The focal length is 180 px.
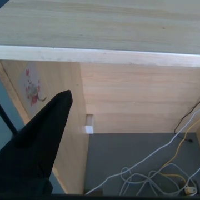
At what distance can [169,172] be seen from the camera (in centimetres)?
108.4

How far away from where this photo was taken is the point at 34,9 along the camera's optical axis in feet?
0.978

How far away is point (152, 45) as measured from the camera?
0.222 m

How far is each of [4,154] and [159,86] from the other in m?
0.941

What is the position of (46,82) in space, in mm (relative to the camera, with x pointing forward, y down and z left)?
(449, -39, 118)

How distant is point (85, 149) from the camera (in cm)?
113.3

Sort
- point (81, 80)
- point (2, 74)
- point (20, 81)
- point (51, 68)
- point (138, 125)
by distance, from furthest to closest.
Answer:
1. point (138, 125)
2. point (81, 80)
3. point (51, 68)
4. point (20, 81)
5. point (2, 74)

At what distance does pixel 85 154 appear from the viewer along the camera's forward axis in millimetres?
1110

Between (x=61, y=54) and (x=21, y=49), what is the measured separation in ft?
0.143

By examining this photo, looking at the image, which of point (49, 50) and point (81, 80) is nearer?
point (49, 50)

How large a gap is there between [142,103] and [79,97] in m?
0.380

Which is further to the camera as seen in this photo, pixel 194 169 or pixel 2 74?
pixel 194 169

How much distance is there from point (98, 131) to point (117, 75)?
1.618 ft

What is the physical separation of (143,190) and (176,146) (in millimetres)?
368

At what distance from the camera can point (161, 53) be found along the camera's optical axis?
0.683ft

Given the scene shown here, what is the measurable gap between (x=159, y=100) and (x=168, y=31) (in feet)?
2.687

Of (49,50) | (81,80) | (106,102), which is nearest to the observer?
(49,50)

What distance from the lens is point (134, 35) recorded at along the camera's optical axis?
0.787 ft

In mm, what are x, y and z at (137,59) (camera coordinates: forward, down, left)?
(214, -47, -45)

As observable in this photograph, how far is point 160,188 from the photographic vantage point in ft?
3.397

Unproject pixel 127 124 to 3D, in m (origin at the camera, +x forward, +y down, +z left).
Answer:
(1.200, 0.166, -0.188)

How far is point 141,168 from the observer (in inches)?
43.95
